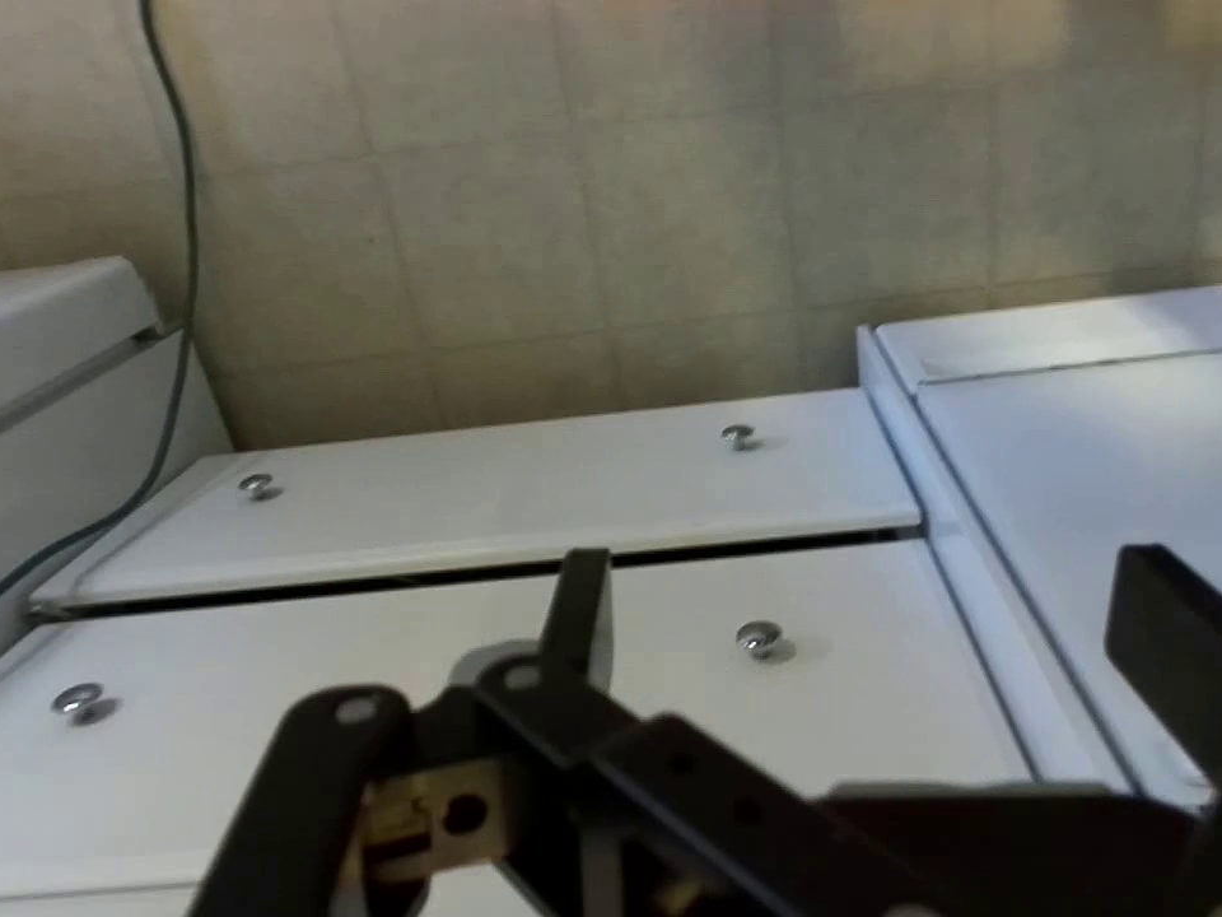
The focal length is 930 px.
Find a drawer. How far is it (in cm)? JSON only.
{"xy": [625, 482], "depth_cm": 85.2}
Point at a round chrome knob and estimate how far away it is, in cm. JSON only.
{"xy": [761, 632], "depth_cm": 62.5}
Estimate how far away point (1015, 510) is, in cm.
63.4
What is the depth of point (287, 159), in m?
1.018
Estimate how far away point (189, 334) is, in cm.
105.4
